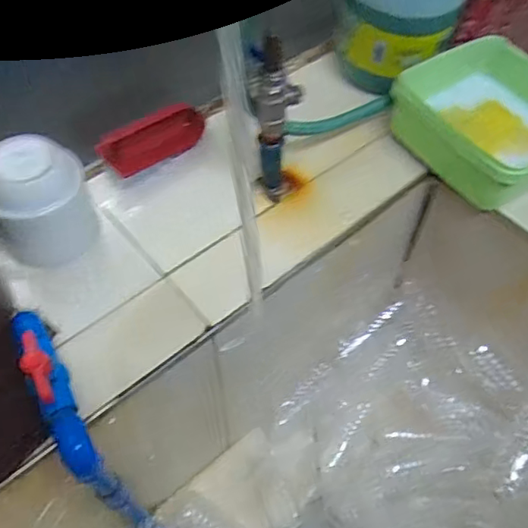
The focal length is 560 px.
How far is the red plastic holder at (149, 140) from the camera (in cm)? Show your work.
Endpoints: (103, 161), (203, 116)
Real size: about 12.7 cm
Size in the image = sqrt((203 - 103)^2 + (161 - 116)^2) = 110 px
Distance = focal length * real size / size in the image = 560 * 12.7 / 110 = 64.7 cm
